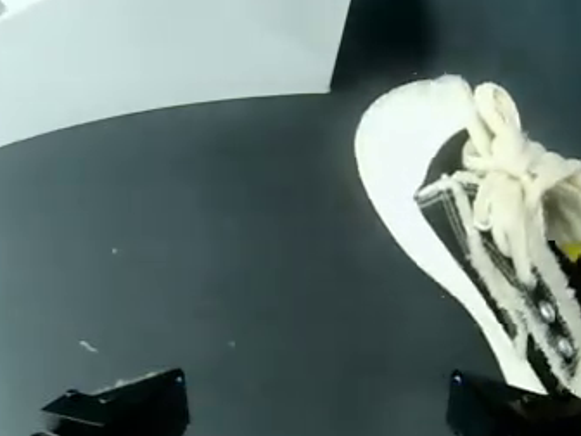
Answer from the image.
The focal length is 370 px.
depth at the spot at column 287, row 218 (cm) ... 23.1
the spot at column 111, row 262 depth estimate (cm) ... 22.7
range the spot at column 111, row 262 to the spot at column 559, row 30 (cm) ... 43.6
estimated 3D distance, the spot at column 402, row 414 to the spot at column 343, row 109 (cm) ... 21.6
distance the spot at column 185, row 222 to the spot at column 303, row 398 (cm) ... 14.0
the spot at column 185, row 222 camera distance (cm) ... 23.0
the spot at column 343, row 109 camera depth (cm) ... 23.7
